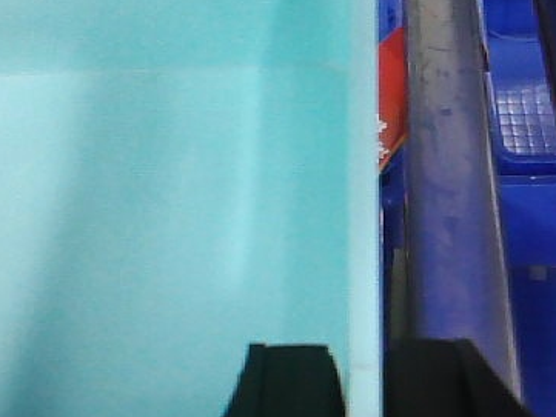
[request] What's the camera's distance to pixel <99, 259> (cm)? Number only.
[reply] 21.3
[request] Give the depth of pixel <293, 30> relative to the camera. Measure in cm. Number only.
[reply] 21.8
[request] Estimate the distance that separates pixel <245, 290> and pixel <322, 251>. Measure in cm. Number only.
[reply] 2.5
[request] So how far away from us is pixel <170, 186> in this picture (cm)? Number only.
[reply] 21.8
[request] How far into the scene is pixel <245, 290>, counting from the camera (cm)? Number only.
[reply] 20.5
